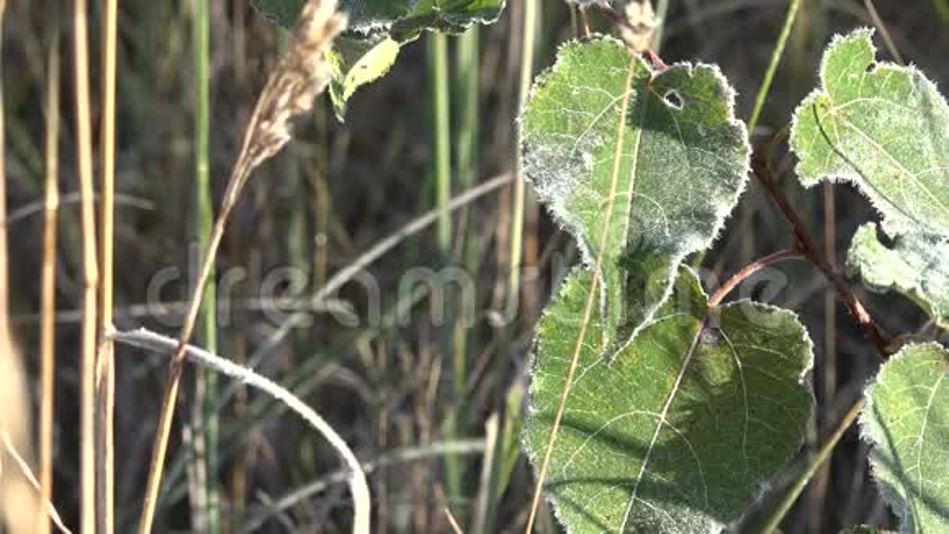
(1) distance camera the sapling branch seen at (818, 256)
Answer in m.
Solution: 0.399 m
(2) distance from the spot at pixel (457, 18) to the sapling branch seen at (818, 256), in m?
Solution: 0.092 m
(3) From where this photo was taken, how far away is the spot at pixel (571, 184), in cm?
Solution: 37.5 cm
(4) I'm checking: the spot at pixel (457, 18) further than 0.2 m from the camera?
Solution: Yes
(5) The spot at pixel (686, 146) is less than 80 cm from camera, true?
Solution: Yes
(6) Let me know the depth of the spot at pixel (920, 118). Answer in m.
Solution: 0.393 m
